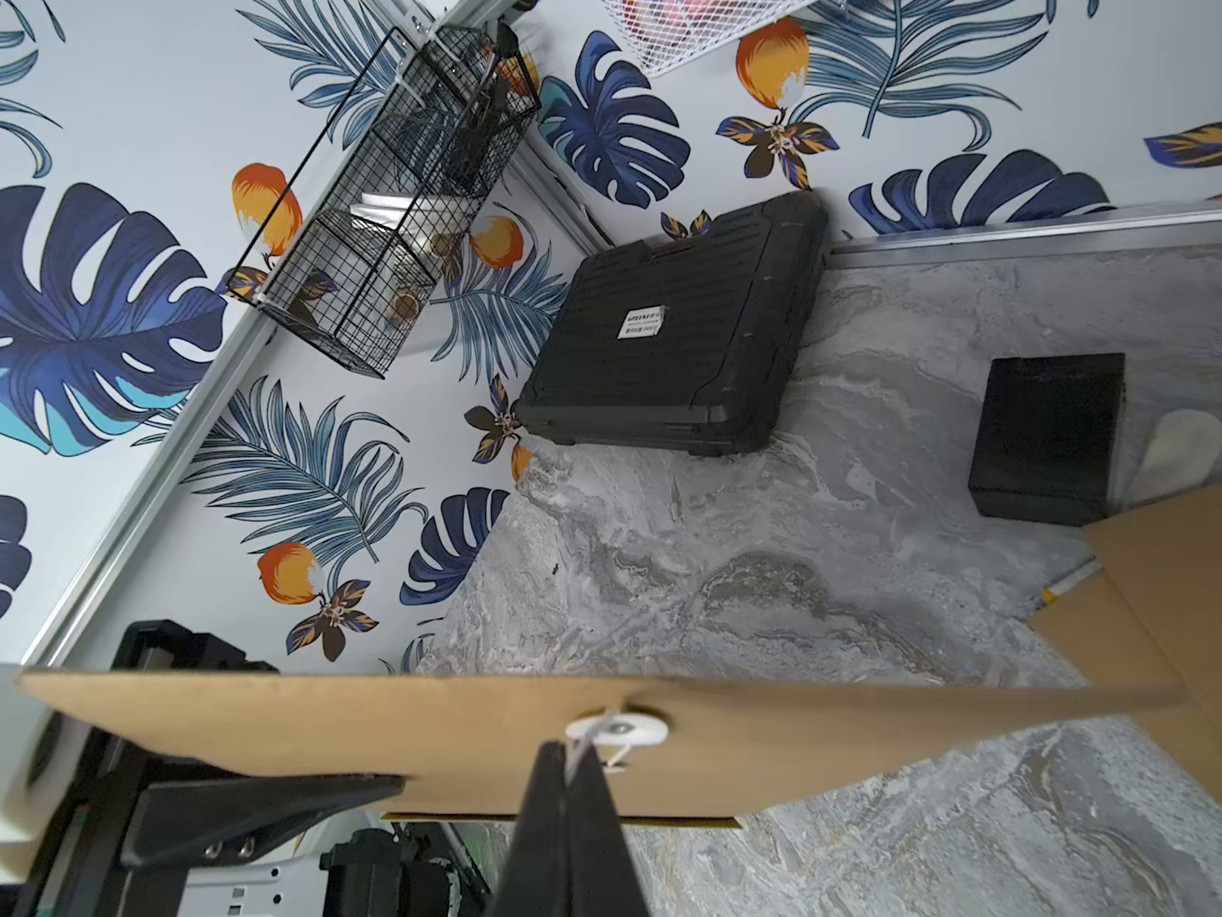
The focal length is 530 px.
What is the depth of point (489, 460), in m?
0.851
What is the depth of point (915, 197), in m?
0.537
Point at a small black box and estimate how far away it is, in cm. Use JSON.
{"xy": [1054, 400], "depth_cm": 36.4}
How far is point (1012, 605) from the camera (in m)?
0.366
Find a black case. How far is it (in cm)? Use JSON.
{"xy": [687, 387], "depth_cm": 55.8}
